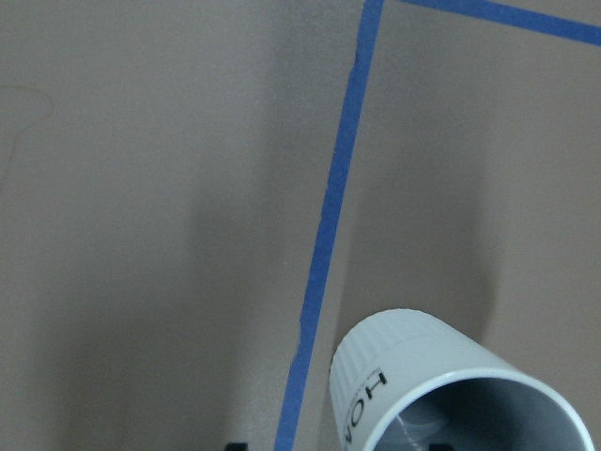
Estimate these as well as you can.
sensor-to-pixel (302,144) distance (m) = 0.229
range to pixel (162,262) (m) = 0.229
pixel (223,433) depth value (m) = 0.235
